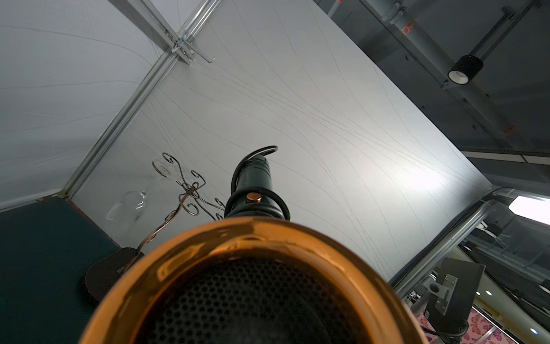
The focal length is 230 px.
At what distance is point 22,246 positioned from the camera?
0.47m

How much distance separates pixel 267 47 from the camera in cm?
70.5

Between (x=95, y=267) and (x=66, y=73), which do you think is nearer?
(x=66, y=73)

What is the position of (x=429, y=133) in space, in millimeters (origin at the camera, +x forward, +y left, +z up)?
(783, -477, 113)

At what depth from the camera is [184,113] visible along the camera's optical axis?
0.71m

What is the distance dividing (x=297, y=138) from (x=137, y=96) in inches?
20.20

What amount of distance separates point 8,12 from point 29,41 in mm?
53

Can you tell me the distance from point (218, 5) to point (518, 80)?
3.01m

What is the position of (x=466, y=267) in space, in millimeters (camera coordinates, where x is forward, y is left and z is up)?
(750, -551, -260)

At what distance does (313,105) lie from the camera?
741mm

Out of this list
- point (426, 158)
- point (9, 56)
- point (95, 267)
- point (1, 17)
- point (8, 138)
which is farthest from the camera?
point (426, 158)

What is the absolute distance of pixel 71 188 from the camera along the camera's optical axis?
2.257 feet

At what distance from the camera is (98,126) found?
0.62 meters

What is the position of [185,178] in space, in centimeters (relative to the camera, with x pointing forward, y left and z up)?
(74.1, 29.7, -1.9)

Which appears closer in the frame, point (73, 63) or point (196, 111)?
point (73, 63)

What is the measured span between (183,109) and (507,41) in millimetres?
3017

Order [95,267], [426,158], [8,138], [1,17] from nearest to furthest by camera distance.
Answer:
[1,17] < [8,138] < [95,267] < [426,158]

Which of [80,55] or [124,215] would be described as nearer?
[80,55]

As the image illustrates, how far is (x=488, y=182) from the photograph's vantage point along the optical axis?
0.82 m

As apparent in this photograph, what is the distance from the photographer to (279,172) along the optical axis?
0.76 meters

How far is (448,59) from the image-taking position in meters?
2.28

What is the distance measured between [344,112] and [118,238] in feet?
2.68

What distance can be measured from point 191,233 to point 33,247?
702 millimetres
